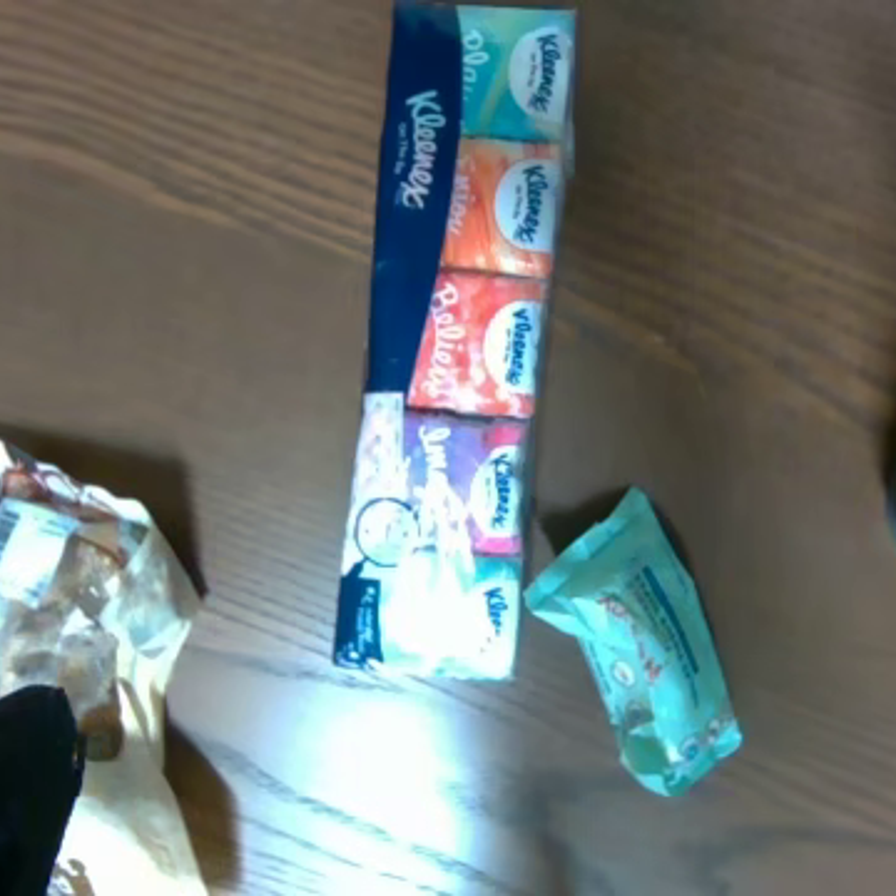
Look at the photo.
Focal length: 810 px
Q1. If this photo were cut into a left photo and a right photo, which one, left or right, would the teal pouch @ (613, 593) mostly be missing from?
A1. left

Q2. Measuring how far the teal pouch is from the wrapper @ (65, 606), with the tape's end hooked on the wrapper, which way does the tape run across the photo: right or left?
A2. right

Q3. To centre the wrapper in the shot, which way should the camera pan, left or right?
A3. left

